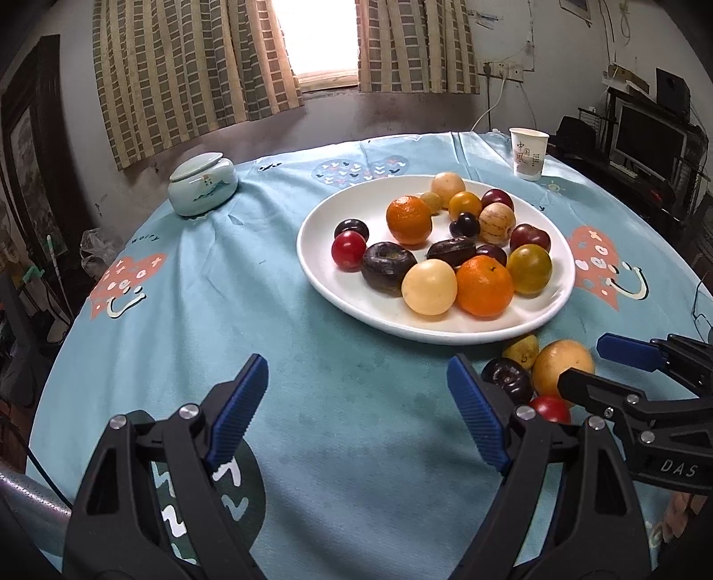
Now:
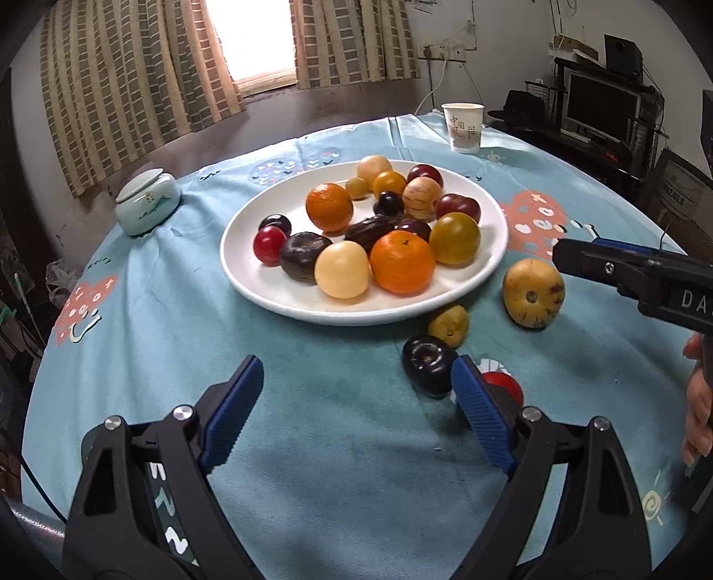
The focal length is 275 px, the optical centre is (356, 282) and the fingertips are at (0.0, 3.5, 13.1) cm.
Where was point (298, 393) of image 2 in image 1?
[377, 404]
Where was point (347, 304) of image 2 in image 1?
[429, 321]
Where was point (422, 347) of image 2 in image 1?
[503, 369]
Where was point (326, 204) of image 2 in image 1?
[409, 217]
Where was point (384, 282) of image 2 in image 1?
[467, 304]
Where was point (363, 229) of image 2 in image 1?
[449, 250]
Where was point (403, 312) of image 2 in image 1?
[486, 337]
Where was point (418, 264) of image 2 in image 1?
[501, 292]
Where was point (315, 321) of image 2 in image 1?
[398, 335]
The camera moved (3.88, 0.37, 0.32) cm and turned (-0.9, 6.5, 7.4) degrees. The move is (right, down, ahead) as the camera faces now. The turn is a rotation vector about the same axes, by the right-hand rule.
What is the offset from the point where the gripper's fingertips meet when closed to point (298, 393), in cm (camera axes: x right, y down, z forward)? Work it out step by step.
Match in image 1: (377, 404)
Lens distortion: too large to triangulate
Depth by eye ≈ 15.4 cm
Right of the camera ≈ -3.5 cm
Down from the camera ≈ 6.7 cm
Offset = (right, down, depth) - fingertips = (-3.5, 6.7, 15.4) - (0.0, 3.5, 13.1) = (-3.5, 3.2, 2.3) cm
Between the fingers? no
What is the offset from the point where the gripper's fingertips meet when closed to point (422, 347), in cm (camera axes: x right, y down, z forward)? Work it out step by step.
Match in image 1: (503, 369)
Lens distortion: too large to triangulate
Depth by eye ≈ 13.9 cm
Right of the camera ≈ 3.5 cm
Down from the camera ≈ 3.4 cm
Offset = (right, down, depth) - fingertips = (3.5, 3.4, 13.9) - (0.0, 3.5, 13.1) = (3.5, -0.1, 0.8) cm
Between the fingers? maybe
